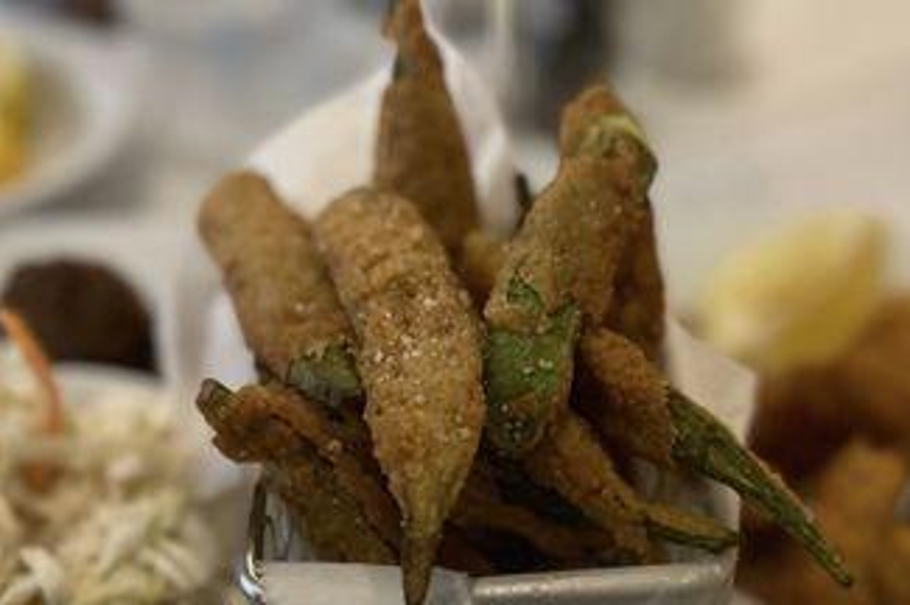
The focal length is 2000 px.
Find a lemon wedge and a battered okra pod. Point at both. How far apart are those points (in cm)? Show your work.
Lemon wedge: at (796, 292), depth ≈ 54.1 cm
Battered okra pod: at (410, 359), depth ≈ 35.7 cm
Difference in the image plane ≈ 9.7 cm
Depth difference = 54.1 − 35.7 = 18.4 cm
Distance = √(difference in the image plane² + depth difference²) = √(9.7² + 18.4²) = 20.8 cm
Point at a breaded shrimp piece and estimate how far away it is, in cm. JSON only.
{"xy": [877, 575], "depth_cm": 46.9}
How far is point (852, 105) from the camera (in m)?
0.70
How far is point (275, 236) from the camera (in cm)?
40.7
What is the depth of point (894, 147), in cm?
67.4
